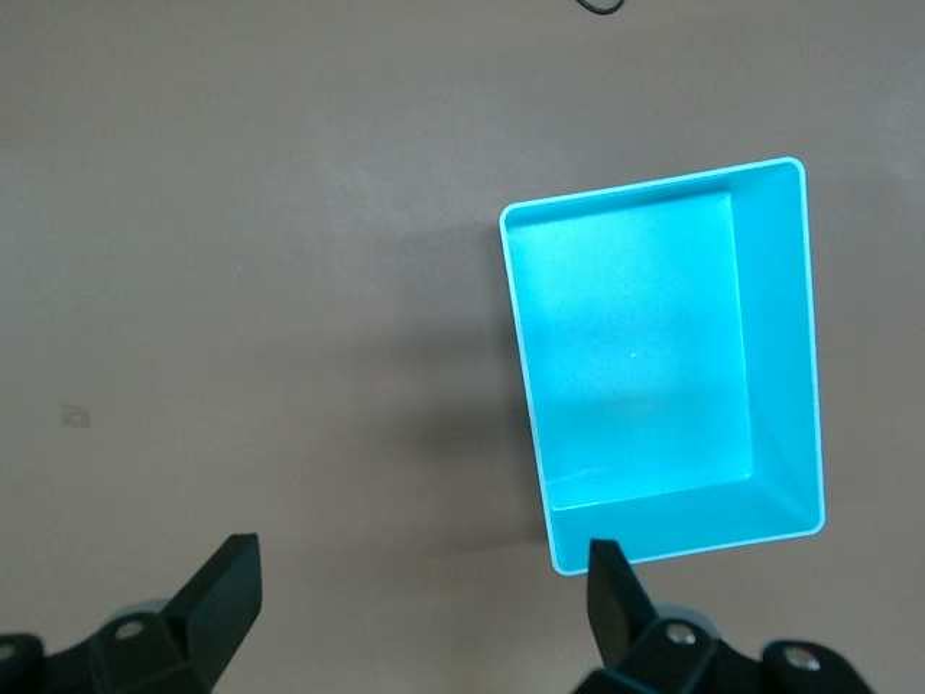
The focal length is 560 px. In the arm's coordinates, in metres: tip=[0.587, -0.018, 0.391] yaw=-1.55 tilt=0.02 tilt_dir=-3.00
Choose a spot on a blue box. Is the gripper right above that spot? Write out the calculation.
Blue box: at (662, 292)
Where the gripper would land: (450, 354)
Gap right in the picture: about 0.209 m
Gap up in the picture: about 0.058 m
Picture right, in the arm's axes = (cos(yaw), sin(yaw)) = (cos(-1.55), sin(-1.55)) = (0.021, -1.000)
Picture up, in the arm's axes = (-sin(yaw), cos(yaw)) = (1.000, 0.021)
Move = gap right * picture right + gap up * picture up = 0.209 * (0.021, -1.000) + 0.058 * (1.000, 0.021) = (0.062, -0.208) m
Goal = tip + move = (0.587, -0.018) + (0.062, -0.208) = (0.649, -0.226) m
Length of the move = sqrt(0.062^2 + (-0.208)^2) = 0.217 m
Lined up (within 0.02 m)? 0.217 >= 0.02, so no
